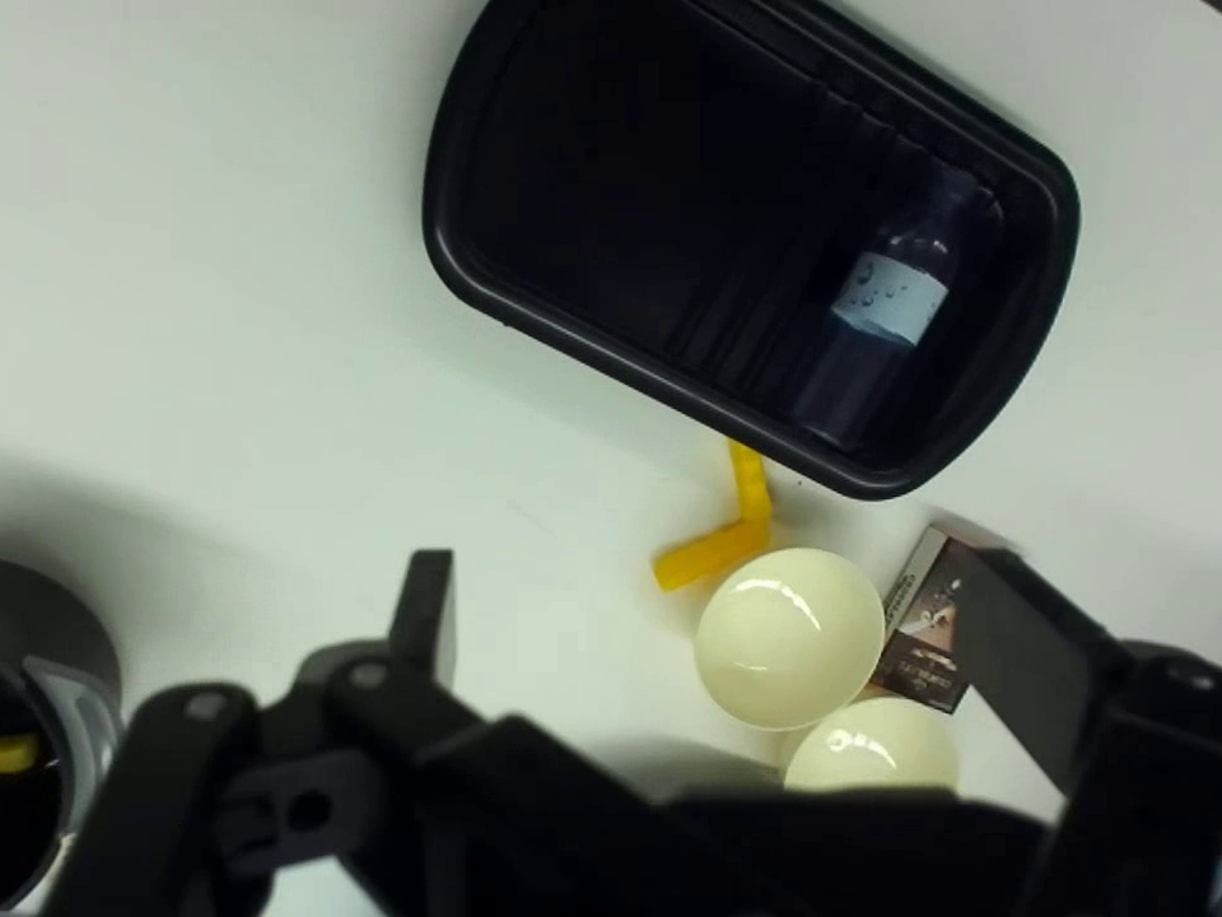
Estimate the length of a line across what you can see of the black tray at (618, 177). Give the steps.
Real size ≈ 25.3 cm
Edges: (458, 57), (1038, 352)
Apparent size = √((1038 - 458)² + (352 - 57)²) = 651 px
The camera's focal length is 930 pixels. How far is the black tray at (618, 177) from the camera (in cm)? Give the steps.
Distance = focal length × real size / apparent size = 930 × 25.3 / 651 = 36.1 cm
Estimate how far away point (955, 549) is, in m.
0.41
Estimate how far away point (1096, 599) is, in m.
0.44
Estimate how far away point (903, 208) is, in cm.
37.5
